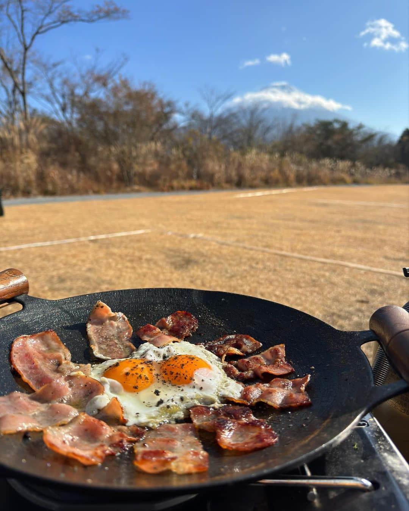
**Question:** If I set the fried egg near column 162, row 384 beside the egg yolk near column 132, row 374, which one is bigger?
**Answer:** the fried egg

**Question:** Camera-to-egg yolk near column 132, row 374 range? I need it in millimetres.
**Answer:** approximately 395 mm

